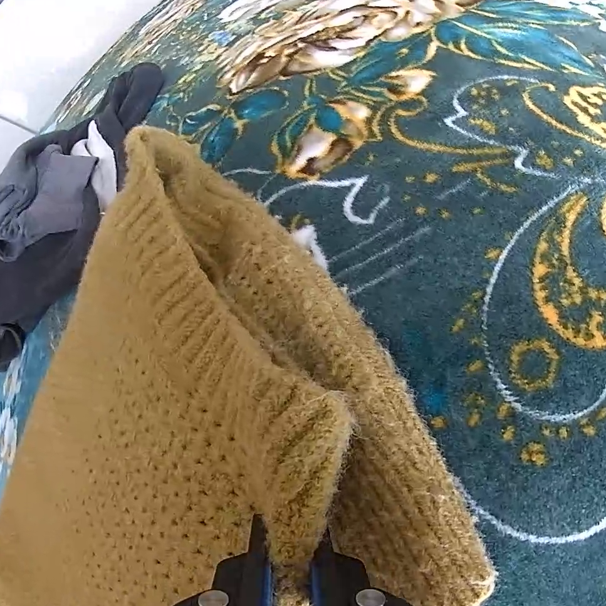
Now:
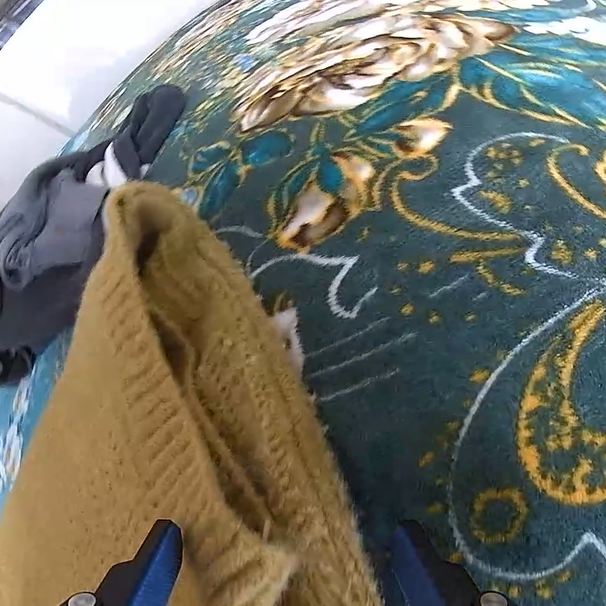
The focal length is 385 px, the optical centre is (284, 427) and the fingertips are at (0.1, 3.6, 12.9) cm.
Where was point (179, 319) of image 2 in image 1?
[202, 244]
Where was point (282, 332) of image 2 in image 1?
[303, 244]
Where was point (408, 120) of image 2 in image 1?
[396, 71]
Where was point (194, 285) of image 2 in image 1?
[211, 216]
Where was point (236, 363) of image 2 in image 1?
[269, 265]
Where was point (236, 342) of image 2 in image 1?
[266, 249]
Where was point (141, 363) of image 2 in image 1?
[175, 273]
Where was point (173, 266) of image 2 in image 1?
[187, 202]
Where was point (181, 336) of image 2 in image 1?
[207, 256]
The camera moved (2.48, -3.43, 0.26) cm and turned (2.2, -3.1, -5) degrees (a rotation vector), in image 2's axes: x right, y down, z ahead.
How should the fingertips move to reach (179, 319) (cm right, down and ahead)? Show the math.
In image 1: (202, 244)
Lens distortion: too large to triangulate
Estimated depth ≈ 15.2 cm
Right of the camera ≈ -4.4 cm
Down from the camera ≈ -4.5 cm
From the fingertips = (right, down, depth) - fingertips = (-4.4, -4.5, 15.2) - (0.1, 3.6, 12.9) = (-4.5, -8.1, 2.3) cm
Is that point where the fingertips would close? no
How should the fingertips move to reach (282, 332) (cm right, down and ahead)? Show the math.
In image 1: (303, 244)
Lens distortion: too large to triangulate
Estimated depth ≈ 15.9 cm
Right of the camera = (x - centre x) · depth / focal length = (282 - 284) · 15.9 / 385 = -0.1 cm
Down from the camera = (y - centre y) · depth / focal length = (332 - 427) · 15.9 / 385 = -3.9 cm
From the fingertips = (right, down, depth) - fingertips = (-0.1, -3.9, 15.9) - (0.1, 3.6, 12.9) = (-0.2, -7.5, 3.0) cm
Is that point where the fingertips would close? no
